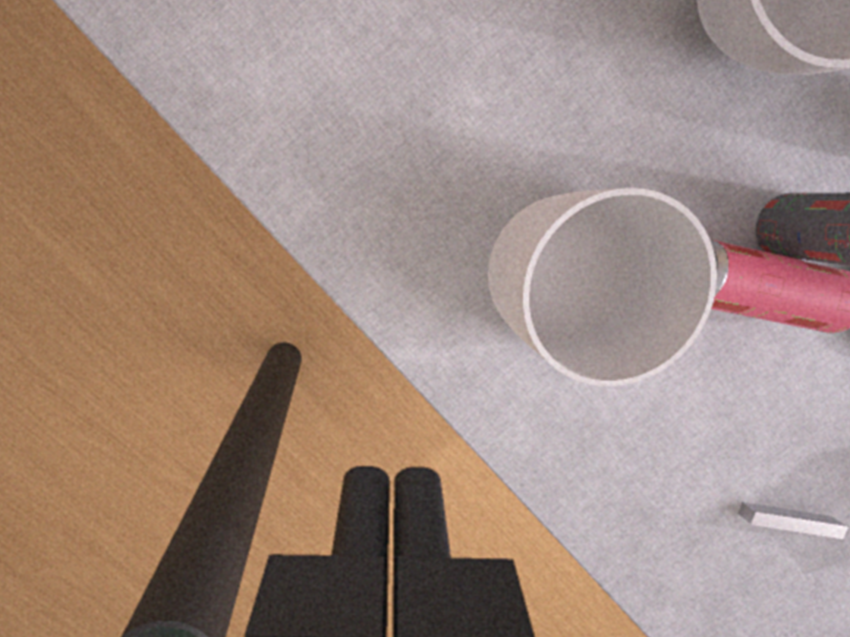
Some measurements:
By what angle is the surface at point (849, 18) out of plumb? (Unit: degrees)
25
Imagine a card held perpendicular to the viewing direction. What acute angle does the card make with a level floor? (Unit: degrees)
17
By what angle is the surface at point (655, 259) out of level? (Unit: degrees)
87
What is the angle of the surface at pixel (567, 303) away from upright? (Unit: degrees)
90
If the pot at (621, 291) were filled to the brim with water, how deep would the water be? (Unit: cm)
8
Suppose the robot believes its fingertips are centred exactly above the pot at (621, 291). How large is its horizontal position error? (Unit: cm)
17
